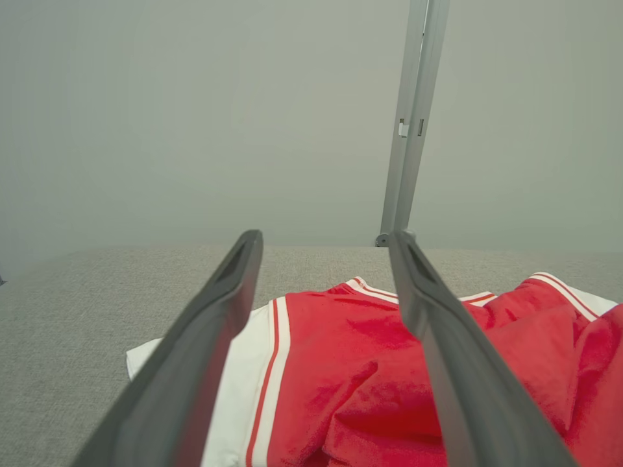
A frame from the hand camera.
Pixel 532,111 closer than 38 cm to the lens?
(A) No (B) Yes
A

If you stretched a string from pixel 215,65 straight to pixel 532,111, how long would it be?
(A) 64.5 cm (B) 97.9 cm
A

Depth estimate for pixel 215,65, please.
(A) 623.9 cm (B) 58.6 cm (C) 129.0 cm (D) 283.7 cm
B

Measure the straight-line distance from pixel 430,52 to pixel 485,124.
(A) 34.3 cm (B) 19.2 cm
B

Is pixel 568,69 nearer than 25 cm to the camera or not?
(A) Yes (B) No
B

